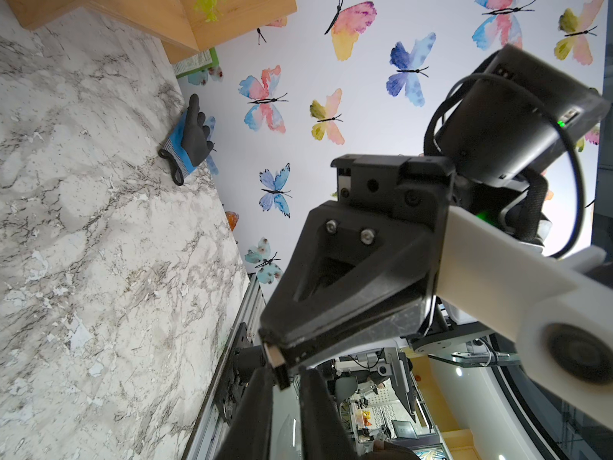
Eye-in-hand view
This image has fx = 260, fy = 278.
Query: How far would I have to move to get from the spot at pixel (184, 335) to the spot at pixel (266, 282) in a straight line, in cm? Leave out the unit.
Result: 42.9
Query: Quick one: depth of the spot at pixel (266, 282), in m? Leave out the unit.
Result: 0.821
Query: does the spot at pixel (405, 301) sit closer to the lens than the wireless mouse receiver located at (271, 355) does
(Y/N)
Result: N
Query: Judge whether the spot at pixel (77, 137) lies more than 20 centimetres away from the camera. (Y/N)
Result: Y
